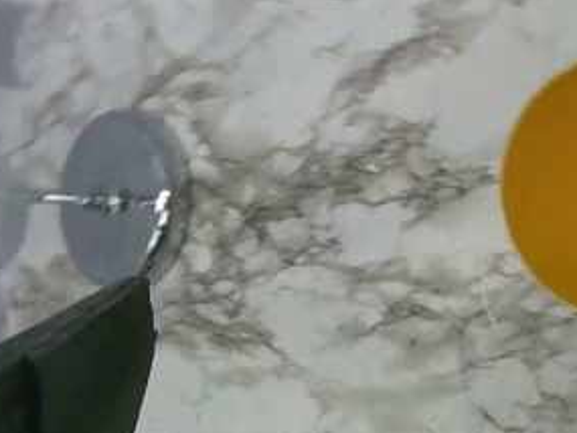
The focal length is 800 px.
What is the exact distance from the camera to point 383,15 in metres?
0.502

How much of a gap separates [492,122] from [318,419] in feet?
0.747

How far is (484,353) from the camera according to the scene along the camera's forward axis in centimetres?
44.7

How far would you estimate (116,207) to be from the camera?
64.1cm

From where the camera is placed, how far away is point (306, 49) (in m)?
0.546

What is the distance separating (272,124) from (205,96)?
7.6 cm

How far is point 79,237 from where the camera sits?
68.0cm

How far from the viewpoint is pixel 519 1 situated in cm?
43.5

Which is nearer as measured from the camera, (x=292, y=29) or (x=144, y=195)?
(x=292, y=29)

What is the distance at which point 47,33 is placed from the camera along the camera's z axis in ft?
2.525

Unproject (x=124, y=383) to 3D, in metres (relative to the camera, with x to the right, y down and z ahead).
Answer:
(-0.027, 0.028, 0.140)

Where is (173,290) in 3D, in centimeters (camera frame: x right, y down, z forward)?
(-8.5, 5.6, 63.6)

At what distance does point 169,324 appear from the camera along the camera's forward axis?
0.638 m

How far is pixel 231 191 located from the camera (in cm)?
59.4

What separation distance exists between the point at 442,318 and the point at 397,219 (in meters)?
0.068

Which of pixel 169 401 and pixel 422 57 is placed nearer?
pixel 422 57

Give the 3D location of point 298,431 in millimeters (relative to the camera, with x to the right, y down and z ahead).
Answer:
(8, 144, 544)

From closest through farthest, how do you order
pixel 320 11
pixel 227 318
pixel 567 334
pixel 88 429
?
1. pixel 88 429
2. pixel 567 334
3. pixel 320 11
4. pixel 227 318

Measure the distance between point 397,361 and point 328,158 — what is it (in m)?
0.140

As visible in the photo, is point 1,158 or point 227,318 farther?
point 1,158

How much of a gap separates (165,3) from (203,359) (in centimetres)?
28.1

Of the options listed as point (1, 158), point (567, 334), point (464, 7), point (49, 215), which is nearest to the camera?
point (567, 334)

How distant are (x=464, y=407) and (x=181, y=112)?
0.320 m
